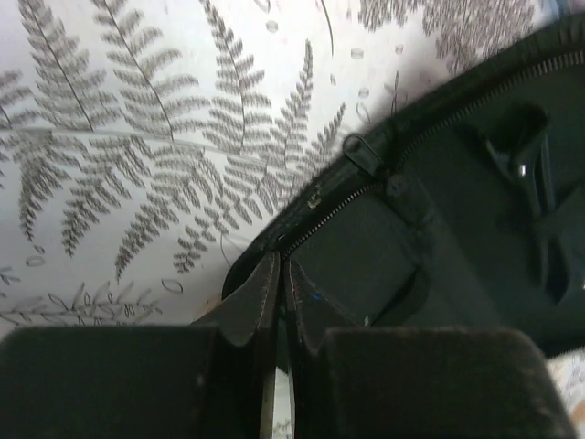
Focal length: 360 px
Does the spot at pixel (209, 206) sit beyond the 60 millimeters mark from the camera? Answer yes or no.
Yes
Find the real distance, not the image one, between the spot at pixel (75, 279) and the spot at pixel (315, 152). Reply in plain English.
102 millimeters
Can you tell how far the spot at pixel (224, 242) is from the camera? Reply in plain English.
Its depth is about 143 millimeters.
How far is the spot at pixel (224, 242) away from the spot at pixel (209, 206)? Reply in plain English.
Somewhere around 16 millimeters.
